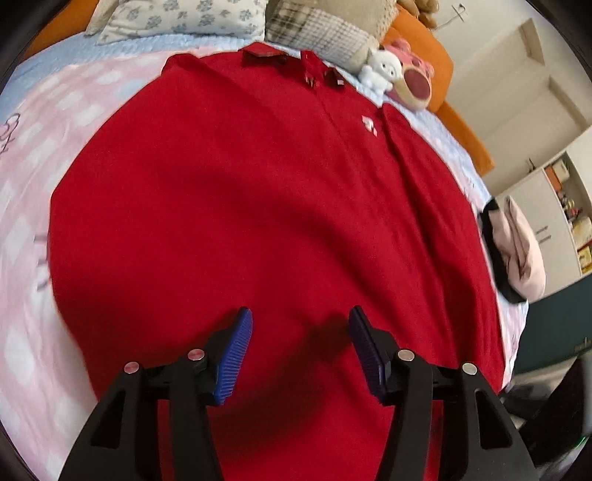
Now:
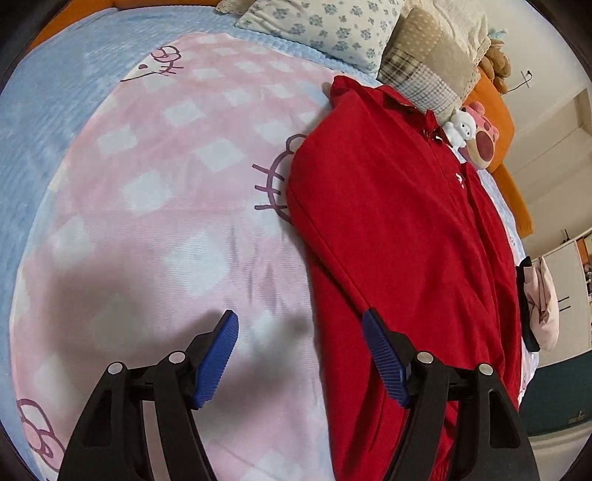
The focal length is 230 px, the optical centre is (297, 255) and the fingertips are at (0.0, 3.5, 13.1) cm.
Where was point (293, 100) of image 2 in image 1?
[97, 119]
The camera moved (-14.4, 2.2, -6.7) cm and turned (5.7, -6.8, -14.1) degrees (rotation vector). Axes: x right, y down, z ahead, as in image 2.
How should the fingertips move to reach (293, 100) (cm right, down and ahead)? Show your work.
Match in image 1: (97, 119)
Lens distortion: too large to triangulate
Depth ≈ 23.8 cm
Right of the camera ≈ -0.6 cm
Down from the camera ≈ -19.1 cm
From the fingertips = (right, down, depth) - fingertips = (-0.6, -19.1, 23.8) - (0.0, 3.5, 13.1) = (-0.6, -22.6, 10.7) cm
Between the fingers? no
